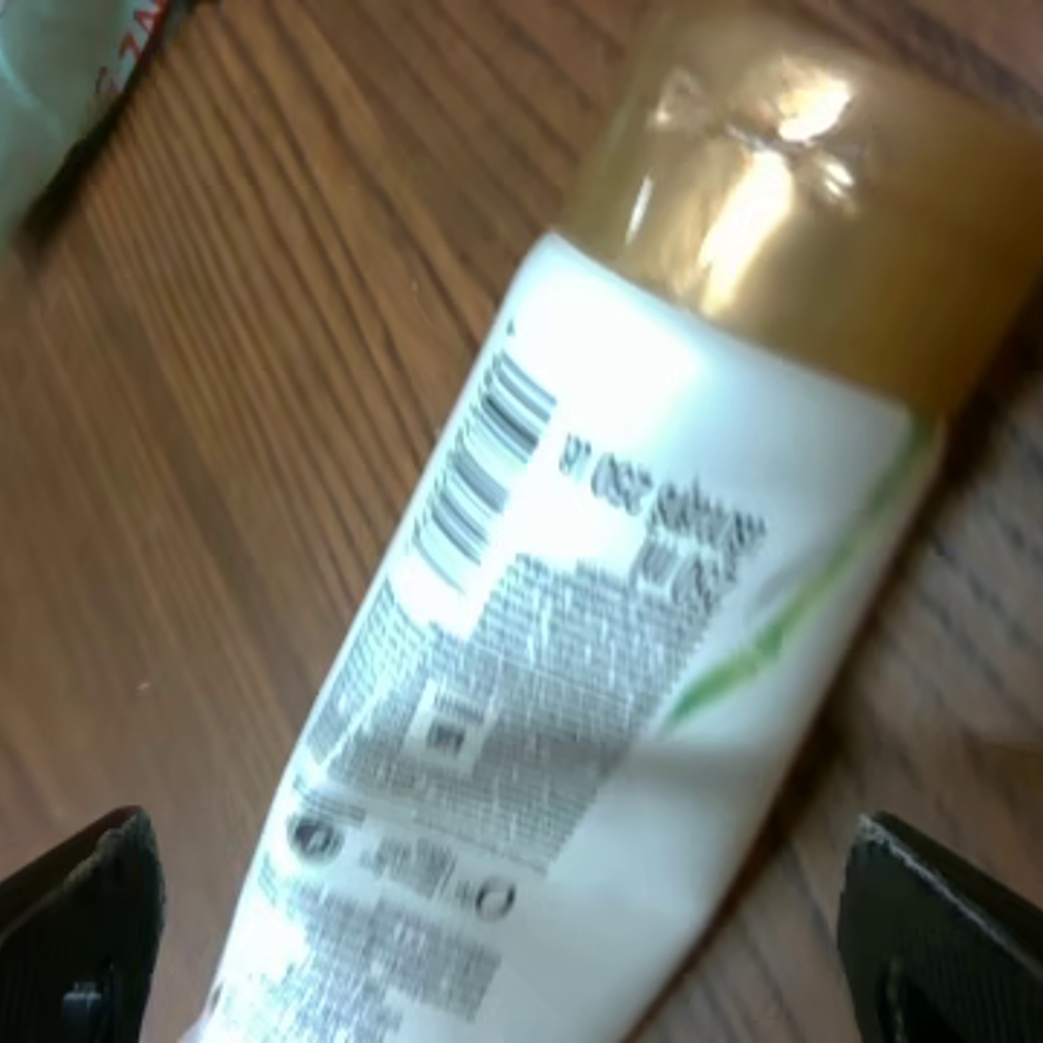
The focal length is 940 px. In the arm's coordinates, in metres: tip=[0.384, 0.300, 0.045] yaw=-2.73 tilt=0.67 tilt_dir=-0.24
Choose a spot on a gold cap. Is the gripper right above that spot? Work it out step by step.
Gold cap: pixel (809, 192)
Spot straight below the gripper: (593, 799)
Offset right in the image ≈ 0.026 m
Offset up in the image ≈ 0.066 m
Image right, in the arm's axes = (cos(yaw), sin(yaw)) = (cos(-2.73), sin(-2.73)) = (-0.916, -0.400)
Image up, in the arm's axes = (-sin(yaw), cos(yaw)) = (0.400, -0.916)
Move = offset right × image right + offset up × image up = 0.026 × (-0.916, -0.400) + 0.066 × (0.400, -0.916) = (0.003, -0.071) m
Goal = tip + move = (0.384, 0.300) + (0.003, -0.071) = (0.387, 0.229) m
Length of the move = √(0.003² + (-0.071)²) = 0.071 m
Lined up (within 0.02 m)? 0.071 ≥ 0.02, so no
